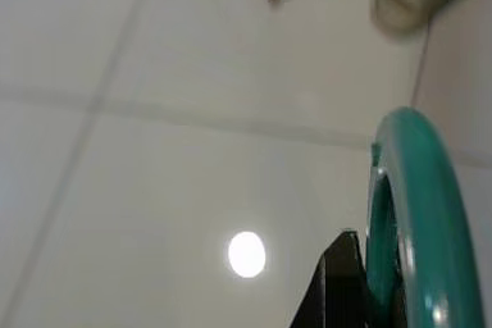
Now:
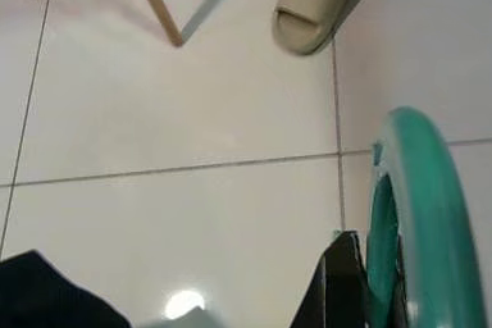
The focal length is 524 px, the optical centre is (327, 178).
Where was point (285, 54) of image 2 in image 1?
[378, 34]
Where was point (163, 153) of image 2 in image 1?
[230, 108]
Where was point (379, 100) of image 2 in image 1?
[458, 104]
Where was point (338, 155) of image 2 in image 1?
hidden
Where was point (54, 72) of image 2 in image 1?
[157, 7]
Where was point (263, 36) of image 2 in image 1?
[357, 10]
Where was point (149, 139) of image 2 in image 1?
[221, 91]
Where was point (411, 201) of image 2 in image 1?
on the gripper
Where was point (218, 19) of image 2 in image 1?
out of view
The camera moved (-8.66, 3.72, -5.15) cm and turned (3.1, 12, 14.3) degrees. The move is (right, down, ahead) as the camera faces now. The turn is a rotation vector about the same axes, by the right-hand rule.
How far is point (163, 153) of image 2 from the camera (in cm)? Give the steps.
Match in image 1: (230, 108)
Lens distortion: small
With the camera's turn undone = (230, 108) rotated by (-3.1, -12, -14.3) degrees = (100, 175)
Disparity in x = 100 - 163 = -63 px
Pixels from centre = 100 - 327 = -227 px
Depth = (focal length × move right - pixels from centre × move ahead) / disparity = (524 × (-8.66) - (-227) × (-5.15)) / (-63) = (-4537.84 - 1169.05) / (-63) = -5706.89 / (-63) = 90.6 cm
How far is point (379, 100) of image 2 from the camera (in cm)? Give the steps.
Match in image 1: (458, 104)
Lens distortion: small
With the camera's turn undone = (458, 104) rotated by (-3.1, -12, -14.3) degrees = (328, 118)
Disparity in x = 328 - 379 = -51 px
Pixels from centre = 328 - 327 = 1 px
Depth = (focal length × move right - pixels from centre × move ahead) / disparity = (524 × (-8.66) - 1 × (-5.15)) / (-51) = (-4537.84 - (-5.15)) / (-51) = -4532.69 / (-51) = 88.9 cm
